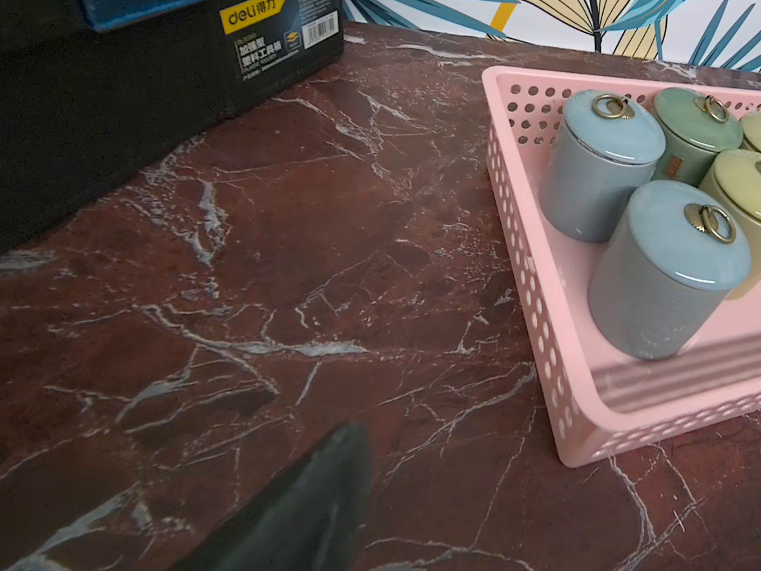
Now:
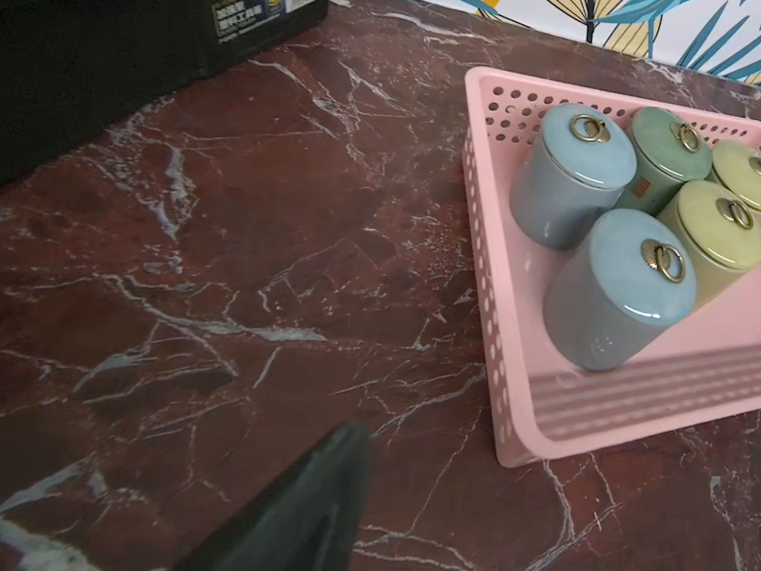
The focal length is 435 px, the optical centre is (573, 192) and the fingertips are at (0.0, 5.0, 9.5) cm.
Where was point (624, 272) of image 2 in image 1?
[670, 242]
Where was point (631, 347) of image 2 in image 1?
[690, 325]
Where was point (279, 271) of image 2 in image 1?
[314, 288]
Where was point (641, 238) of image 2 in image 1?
[683, 204]
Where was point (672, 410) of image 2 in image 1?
[747, 377]
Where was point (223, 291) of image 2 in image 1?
[260, 312]
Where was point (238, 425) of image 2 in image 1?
[283, 444]
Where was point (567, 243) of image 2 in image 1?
[603, 233]
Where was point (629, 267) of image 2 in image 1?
[674, 236]
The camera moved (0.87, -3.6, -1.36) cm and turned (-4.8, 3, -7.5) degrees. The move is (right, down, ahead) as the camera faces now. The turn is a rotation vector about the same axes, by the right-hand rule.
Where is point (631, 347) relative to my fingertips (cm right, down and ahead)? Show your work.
Same point in image 1: (690, 325)
Lens distortion: small
With the camera's turn undone = (690, 325) rotated by (4.8, -3, 7.5) degrees = (648, 297)
Shift in y = 297 - 347 = -50 px
Pixels from centre = 297 - 192 = 105 px
Depth = (focal length * move down - pixels from centre * move ahead) / shift = (435 * (-3.6) - 105 * (-1.36)) / (-50) = (-1566 - (-142.8)) / (-50) = -1423.2 / (-50) = 28.5 cm
Right of the camera: about 3.8 cm
Down from the camera: about 9.6 cm
From the fingertips = (right, down, depth) - fingertips = (3.8, 9.6, 28.5) - (0.0, 5.0, 9.5) = (3.8, 4.6, 19.0) cm
Between the fingers? no
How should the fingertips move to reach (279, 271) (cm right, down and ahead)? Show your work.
Same point in image 1: (314, 288)
Lens distortion: small
With the camera's turn undone = (314, 288) rotated by (4.8, -3, 7.5) degrees = (277, 216)
Shift in y = 216 - 271 = -55 px
Pixels from centre = 216 - 192 = 24 px
Depth = (focal length * move down - pixels from centre * move ahead) / shift = (435 * (-3.6) - 24 * (-1.36)) / (-55) = (-1566 - (-32.64)) / (-55) = -1533.36 / (-55) = 27.9 cm
Right of the camera: about -18.9 cm
Down from the camera: about 4.8 cm
From the fingertips = (right, down, depth) - fingertips = (-18.9, 4.8, 27.9) - (0.0, 5.0, 9.5) = (-18.9, -0.2, 18.4) cm
Between the fingers? no
